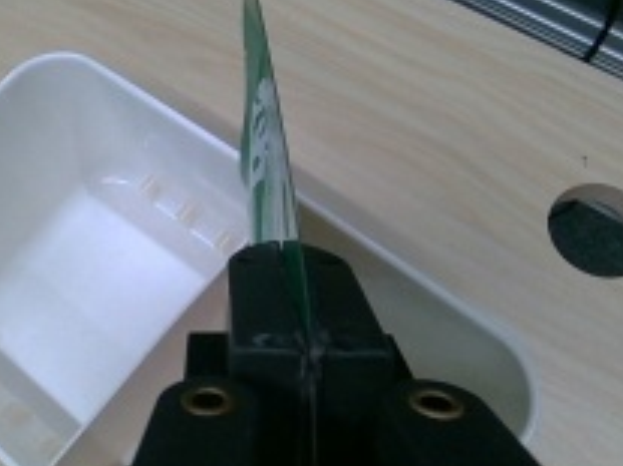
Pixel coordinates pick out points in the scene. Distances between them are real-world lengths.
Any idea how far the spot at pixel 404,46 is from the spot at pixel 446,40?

2.4 cm

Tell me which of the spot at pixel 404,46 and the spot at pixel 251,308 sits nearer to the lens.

the spot at pixel 251,308

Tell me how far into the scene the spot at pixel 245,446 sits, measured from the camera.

6.3 cm

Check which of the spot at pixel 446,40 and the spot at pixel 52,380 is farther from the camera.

the spot at pixel 446,40

